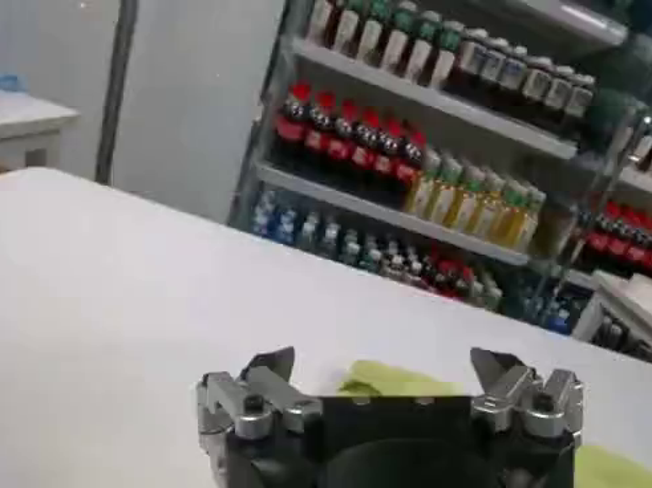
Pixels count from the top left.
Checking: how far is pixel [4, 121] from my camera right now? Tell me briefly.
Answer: Looking through the camera, pixel [4, 121] is about 71.1 cm away.
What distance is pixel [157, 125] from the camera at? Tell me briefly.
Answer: Pixel [157, 125] sits 181.5 cm from the camera.
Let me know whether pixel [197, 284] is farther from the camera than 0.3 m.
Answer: yes
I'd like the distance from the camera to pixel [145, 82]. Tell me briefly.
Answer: Pixel [145, 82] has a depth from the camera of 176.8 cm.
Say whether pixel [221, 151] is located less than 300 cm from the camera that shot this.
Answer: yes
